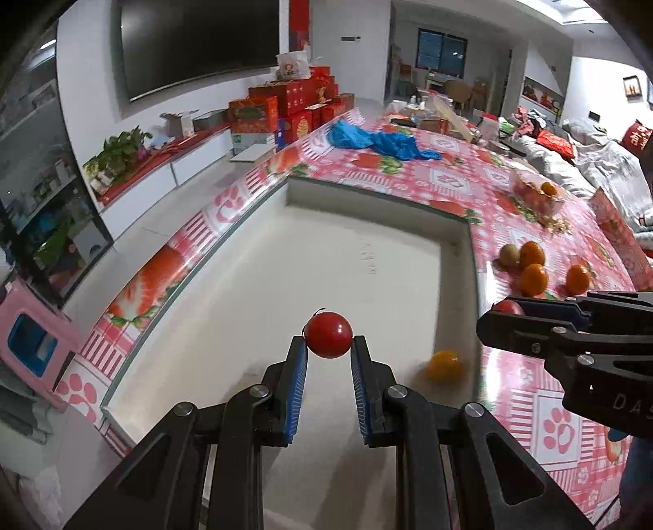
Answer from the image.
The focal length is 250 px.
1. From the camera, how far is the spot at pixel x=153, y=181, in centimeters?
112.7 centimeters
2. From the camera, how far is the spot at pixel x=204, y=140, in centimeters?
137.0 centimeters
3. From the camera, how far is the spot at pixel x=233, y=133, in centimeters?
160.4 centimeters
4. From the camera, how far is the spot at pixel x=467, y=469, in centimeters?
4.7 centimeters
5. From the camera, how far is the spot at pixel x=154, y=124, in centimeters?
114.1 centimeters
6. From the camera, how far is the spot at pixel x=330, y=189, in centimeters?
26.6 centimeters
